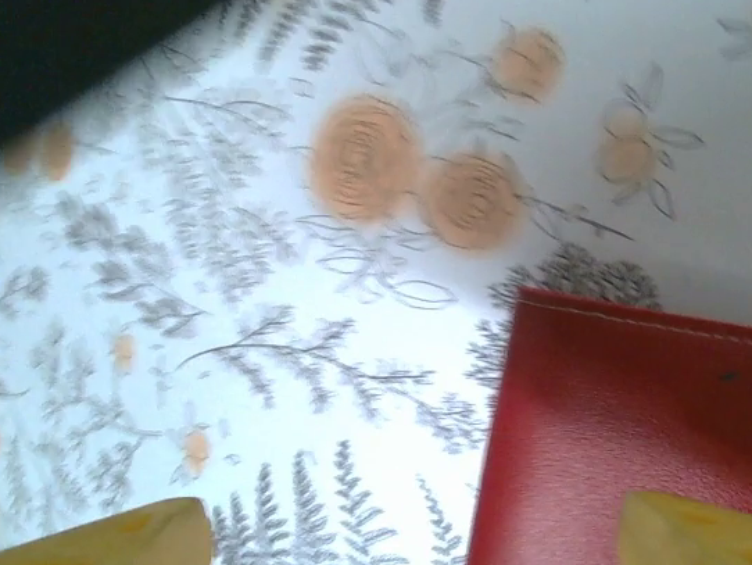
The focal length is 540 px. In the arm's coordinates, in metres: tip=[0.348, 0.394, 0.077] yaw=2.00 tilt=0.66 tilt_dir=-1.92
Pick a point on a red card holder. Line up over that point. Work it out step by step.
Red card holder: pixel (623, 397)
Where the gripper would land: (522, 442)
Gap right in the picture ≈ 0.026 m
Gap up in the picture ≈ 0.014 m
Picture right, in the arm's axes = (cos(yaw), sin(yaw)) = (cos(2.00), sin(2.00)) = (-0.416, 0.909)
Picture up, in the arm's axes = (-sin(yaw), cos(yaw)) = (-0.909, -0.416)
Move = gap right × picture right + gap up × picture up = 0.026 × (-0.416, 0.909) + 0.014 × (-0.909, -0.416) = (-0.024, 0.018) m
Goal = tip + move = (0.348, 0.394) + (-0.024, 0.018) = (0.324, 0.412) m
Length of the move = √((-0.024)² + 0.018²) = 0.030 m
Lined up already (within 0.02 m)? 0.030 ≥ 0.02, so no
